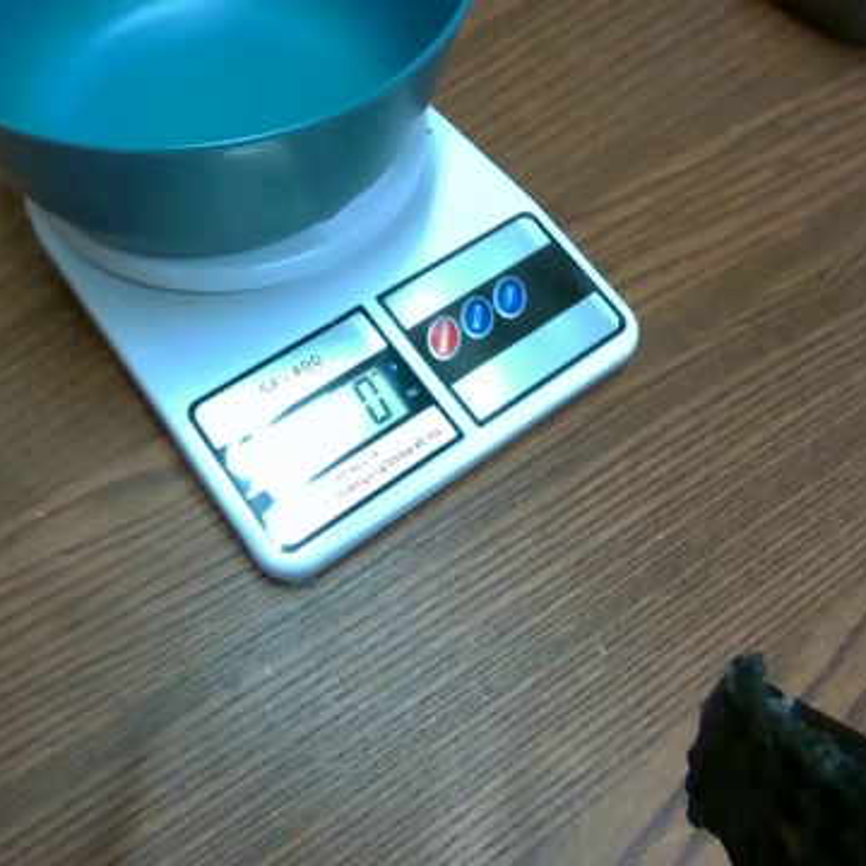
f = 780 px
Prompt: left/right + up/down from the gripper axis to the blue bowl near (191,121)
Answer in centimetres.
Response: The sideways and vertical offset from the gripper's axis to the blue bowl near (191,121) is 5.2cm to the left and 5.1cm up.

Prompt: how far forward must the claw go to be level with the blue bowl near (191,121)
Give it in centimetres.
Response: About 21.7cm along the axis.

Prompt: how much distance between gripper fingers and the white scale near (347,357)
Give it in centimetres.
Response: Roughly 16.5cm.

